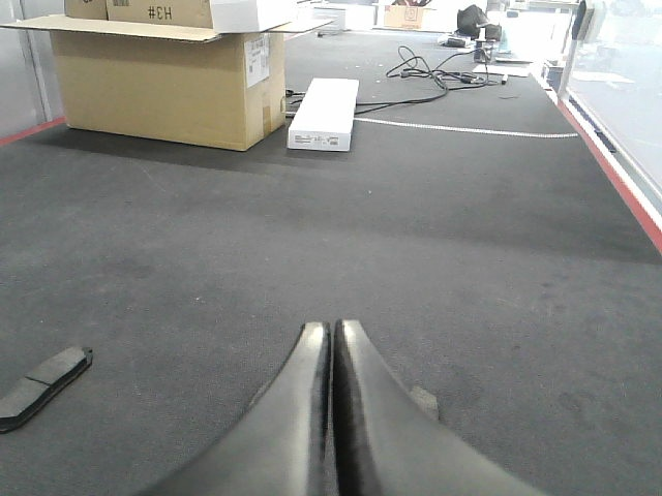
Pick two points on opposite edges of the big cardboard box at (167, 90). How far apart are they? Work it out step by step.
Actual span ≈ 49.5 cm
Edge pixels: (61, 90), (284, 92)
Apparent span = sqrt((284 - 61)^2 + (92 - 90)^2) = 223 px
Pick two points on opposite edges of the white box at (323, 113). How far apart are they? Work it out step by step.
Actual span ≈ 13.7 cm
Edge pixels: (298, 110), (353, 118)
Apparent span = sqrt((353 - 298)^2 + (118 - 110)^2) = 56 px
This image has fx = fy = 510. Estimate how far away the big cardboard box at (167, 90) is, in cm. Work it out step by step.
Depth = focal length * actual span / apparent span = 510 * 49.5 / 223 = 113.2 cm
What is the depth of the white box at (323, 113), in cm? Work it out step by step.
Depth = focal length * actual span / apparent span = 510 * 13.7 / 56 = 124.8 cm
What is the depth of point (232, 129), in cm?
108.4
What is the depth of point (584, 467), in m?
0.42
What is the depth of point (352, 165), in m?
1.05
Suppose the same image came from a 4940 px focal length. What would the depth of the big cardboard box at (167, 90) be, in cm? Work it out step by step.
Depth = focal length * actual span / apparent span = 4940 * 49.5 / 223 = 1096.5 cm
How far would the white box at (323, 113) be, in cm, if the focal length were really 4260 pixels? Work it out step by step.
Depth = focal length * actual span / apparent span = 4260 * 13.7 / 56 = 1042.2 cm
